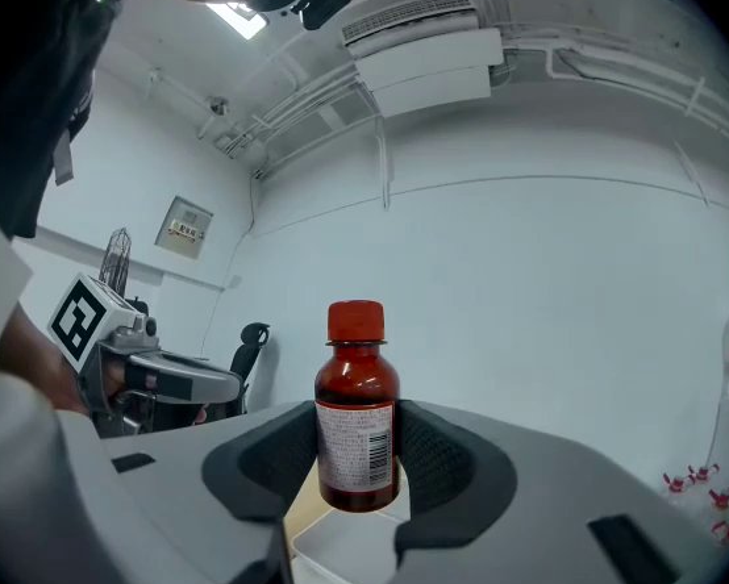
<question>Now find how far the spot at pixel (532, 405) is from the spot at pixel (232, 304).
1) 245 cm 2) 388 cm</question>
<answer>1) 245 cm</answer>
<question>Is the spot at pixel (396, 291) at a shallower depth than the spot at pixel (317, 253)?
1) Yes 2) No</question>
<answer>1) Yes</answer>
<question>Give me the range from the camera to the spot at pixel (532, 405).
1) 129 cm 2) 533 cm 3) 64 cm 4) 262 cm</question>
<answer>3) 64 cm</answer>
<question>Compute the depth of the spot at pixel (223, 351) in camera coordinates.
1) 163 cm 2) 236 cm</question>
<answer>1) 163 cm</answer>
<question>Tell me the distance between the spot at pixel (300, 268) and the spot at pixel (317, 253).
1) 14 cm 2) 19 cm</question>
<answer>2) 19 cm</answer>
<question>How far away does the spot at pixel (300, 268) sit from the point where this was shot?
1) 69 cm 2) 152 cm</question>
<answer>2) 152 cm</answer>
<question>Please report the distance between the lens and the spot at pixel (462, 184).
1) 169 cm 2) 416 cm 3) 265 cm 4) 107 cm</question>
<answer>4) 107 cm</answer>
